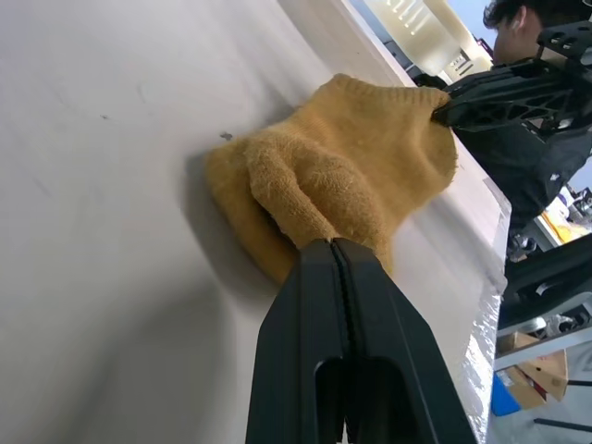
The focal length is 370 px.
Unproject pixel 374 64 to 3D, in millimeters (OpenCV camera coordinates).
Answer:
(96, -194, 444)

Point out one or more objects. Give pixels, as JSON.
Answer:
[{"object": "person", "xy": [518, 24]}]

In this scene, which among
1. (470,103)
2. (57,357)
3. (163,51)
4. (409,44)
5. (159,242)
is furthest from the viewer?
(409,44)

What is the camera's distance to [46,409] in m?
0.065

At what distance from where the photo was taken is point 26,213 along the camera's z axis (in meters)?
0.082

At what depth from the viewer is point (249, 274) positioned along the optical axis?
11.5cm

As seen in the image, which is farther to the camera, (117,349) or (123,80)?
(123,80)

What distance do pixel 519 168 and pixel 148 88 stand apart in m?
0.944

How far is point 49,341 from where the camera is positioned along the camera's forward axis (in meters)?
0.071

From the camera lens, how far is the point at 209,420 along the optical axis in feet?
0.271

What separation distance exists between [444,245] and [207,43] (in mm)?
199

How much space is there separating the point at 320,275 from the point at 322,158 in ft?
0.207

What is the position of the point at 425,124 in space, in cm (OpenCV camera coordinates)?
(7.6, -5.7, 21.1)

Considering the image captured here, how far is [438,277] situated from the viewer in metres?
0.223

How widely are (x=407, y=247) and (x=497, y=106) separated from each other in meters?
0.094

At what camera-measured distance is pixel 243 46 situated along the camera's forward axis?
21.3cm

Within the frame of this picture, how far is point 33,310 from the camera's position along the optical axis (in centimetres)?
7.2

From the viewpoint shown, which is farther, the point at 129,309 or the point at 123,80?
the point at 123,80
